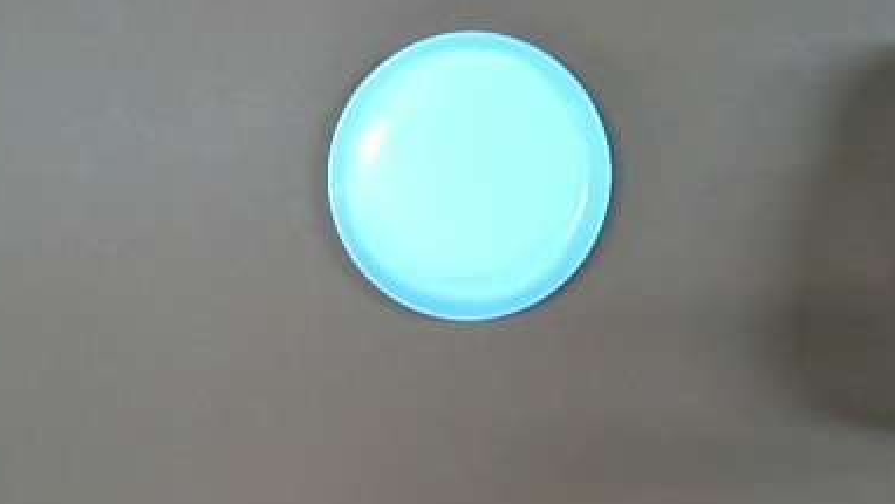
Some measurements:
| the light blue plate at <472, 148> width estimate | 0.19 m |
